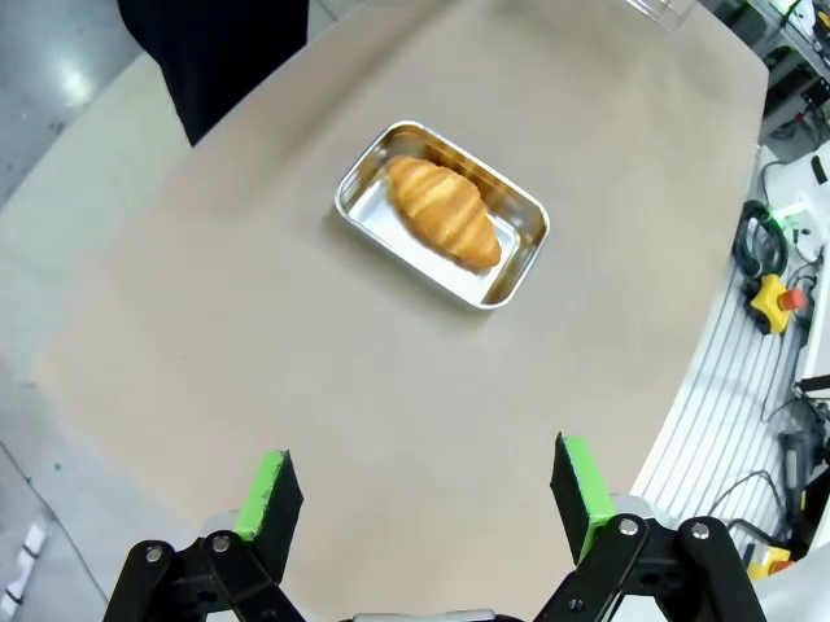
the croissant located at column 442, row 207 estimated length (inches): 5.1
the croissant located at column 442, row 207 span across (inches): 2.9
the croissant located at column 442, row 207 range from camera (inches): 17.2
